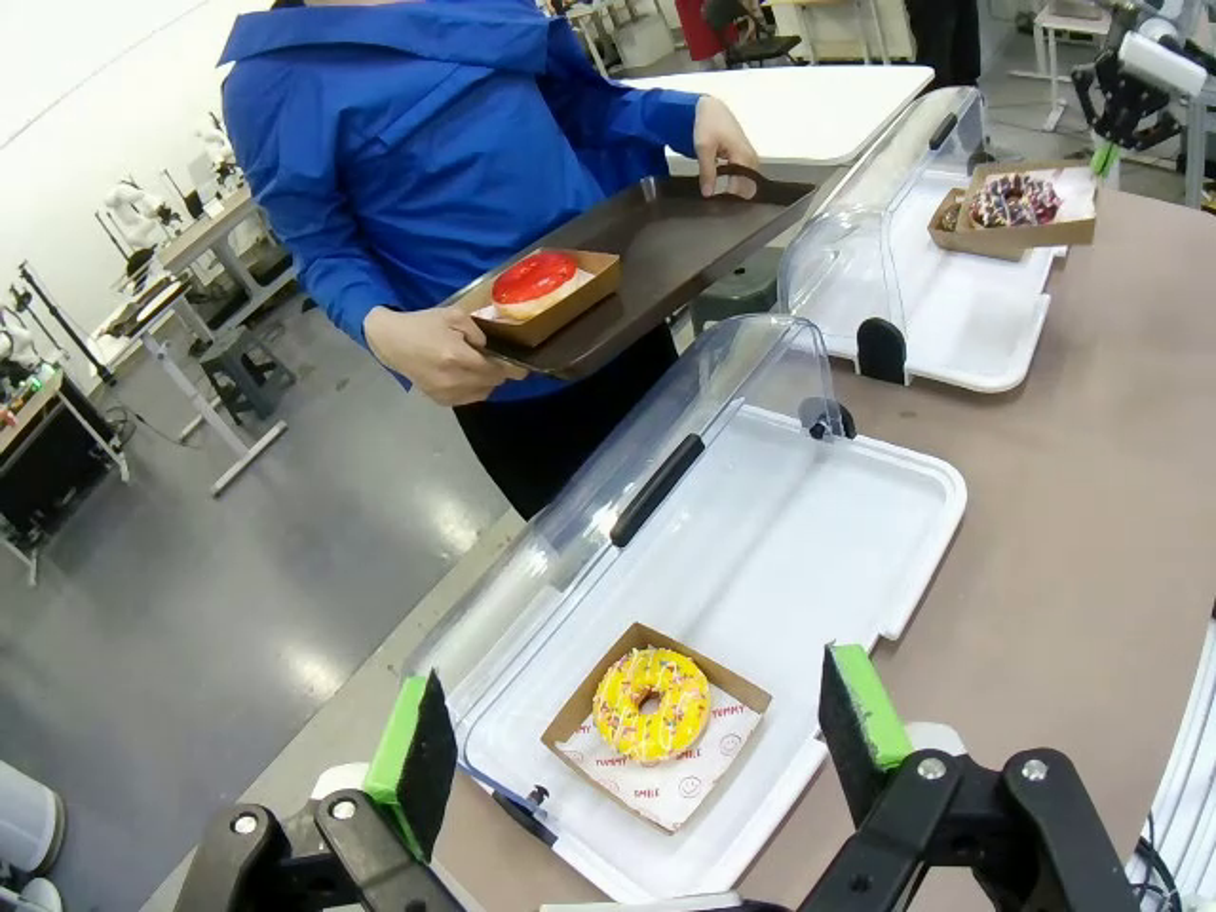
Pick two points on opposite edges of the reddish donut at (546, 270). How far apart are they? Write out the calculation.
True span ≈ 8.5 cm
Edges: (492, 293), (574, 261)
Span in pixels = √((574 - 492)² + (293 - 261)²) = 88 px
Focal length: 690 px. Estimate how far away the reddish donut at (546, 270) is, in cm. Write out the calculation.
Depth = focal length × true span / span in pixels = 690 × 8.5 / 88 = 66.6 cm
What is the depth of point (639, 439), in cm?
49.0
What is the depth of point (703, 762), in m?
0.487
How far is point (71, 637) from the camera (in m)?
2.547
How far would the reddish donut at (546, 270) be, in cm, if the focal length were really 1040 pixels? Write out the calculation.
Depth = focal length × true span / span in pixels = 1040 × 8.5 / 88 = 100.5 cm
